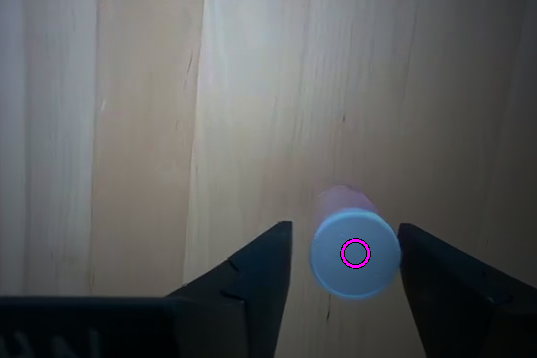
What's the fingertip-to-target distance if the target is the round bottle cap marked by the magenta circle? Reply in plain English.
The gap is 1.5 centimeters.
